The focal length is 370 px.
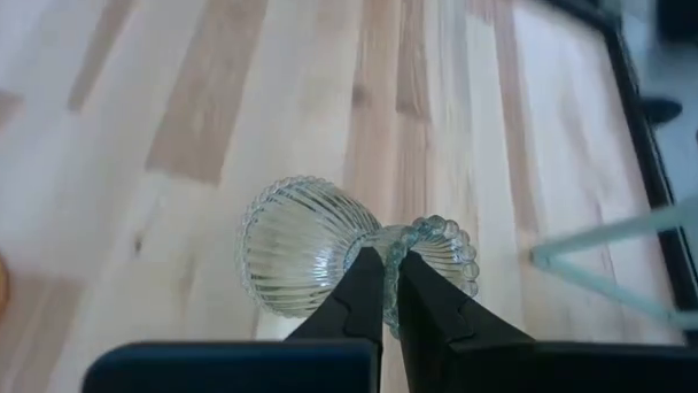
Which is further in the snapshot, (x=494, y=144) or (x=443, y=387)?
(x=494, y=144)

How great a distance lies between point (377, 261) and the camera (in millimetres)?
94

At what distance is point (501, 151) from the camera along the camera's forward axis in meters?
0.381

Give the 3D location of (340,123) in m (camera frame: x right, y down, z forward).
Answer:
(-0.007, -0.060, 0.312)

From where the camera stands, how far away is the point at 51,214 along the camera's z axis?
0.208m

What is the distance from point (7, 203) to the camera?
0.662 ft

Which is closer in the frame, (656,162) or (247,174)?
(247,174)

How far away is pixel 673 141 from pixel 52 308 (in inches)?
27.06

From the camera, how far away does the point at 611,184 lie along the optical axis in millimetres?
441

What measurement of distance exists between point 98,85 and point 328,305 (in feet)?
0.830

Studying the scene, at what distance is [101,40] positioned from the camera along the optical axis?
25.8cm

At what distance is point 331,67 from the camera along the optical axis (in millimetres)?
332

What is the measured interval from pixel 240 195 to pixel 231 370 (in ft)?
0.751

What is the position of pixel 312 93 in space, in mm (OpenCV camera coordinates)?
(-30, -85, 313)

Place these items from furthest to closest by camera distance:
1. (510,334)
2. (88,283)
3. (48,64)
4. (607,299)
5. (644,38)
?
(644,38) → (607,299) → (48,64) → (88,283) → (510,334)

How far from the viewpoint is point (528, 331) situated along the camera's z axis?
30.8 cm

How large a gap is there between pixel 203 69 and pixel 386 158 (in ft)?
0.515

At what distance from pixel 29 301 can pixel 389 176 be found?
0.241m

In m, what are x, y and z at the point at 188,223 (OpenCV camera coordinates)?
(-0.100, 0.017, 0.235)

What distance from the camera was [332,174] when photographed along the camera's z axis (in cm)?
29.0

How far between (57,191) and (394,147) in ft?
0.776

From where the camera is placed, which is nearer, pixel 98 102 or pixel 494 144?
pixel 98 102

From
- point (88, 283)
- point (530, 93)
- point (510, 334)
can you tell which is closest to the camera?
point (510, 334)
